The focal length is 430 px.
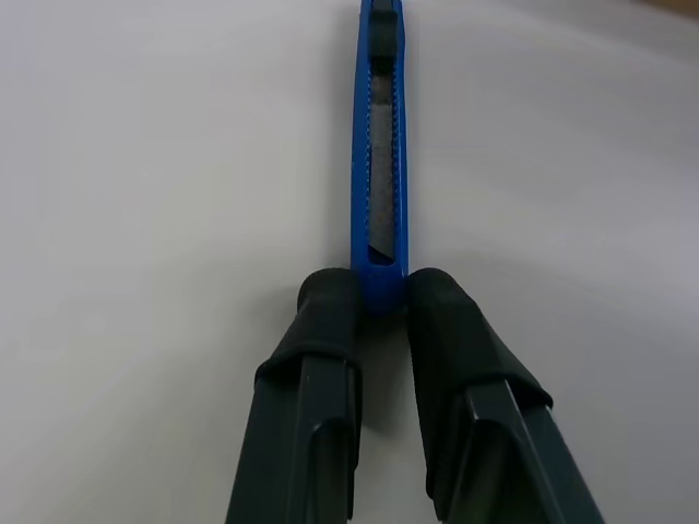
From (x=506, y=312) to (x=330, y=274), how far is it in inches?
1.70

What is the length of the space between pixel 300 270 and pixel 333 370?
47 mm

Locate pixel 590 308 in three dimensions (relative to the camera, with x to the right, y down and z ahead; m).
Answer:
(0.061, 0.011, 0.107)

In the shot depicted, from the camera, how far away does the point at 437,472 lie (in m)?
0.07

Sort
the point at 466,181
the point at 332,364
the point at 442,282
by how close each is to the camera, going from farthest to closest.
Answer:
the point at 466,181 → the point at 442,282 → the point at 332,364

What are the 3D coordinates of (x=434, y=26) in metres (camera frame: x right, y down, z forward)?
(0.030, -0.085, 0.151)

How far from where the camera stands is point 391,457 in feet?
0.26

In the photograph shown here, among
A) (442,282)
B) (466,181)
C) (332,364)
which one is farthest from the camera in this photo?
(466,181)

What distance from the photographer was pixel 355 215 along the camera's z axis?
0.11 metres

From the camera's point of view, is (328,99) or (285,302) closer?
(285,302)

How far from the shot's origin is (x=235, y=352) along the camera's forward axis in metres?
0.10

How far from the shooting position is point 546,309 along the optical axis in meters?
0.10

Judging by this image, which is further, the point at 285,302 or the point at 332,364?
the point at 285,302

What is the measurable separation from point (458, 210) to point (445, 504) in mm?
72

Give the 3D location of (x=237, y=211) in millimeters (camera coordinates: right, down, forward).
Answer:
(-30, -14, 114)

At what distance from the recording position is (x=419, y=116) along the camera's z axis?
0.425ft

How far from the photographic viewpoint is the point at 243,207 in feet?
0.38

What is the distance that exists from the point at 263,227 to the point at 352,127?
0.136 ft

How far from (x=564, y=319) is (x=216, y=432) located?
8.4cm

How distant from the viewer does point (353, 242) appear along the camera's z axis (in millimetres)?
106

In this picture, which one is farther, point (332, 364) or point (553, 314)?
point (553, 314)

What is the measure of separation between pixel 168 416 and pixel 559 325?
0.301ft

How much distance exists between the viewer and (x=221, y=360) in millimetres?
96
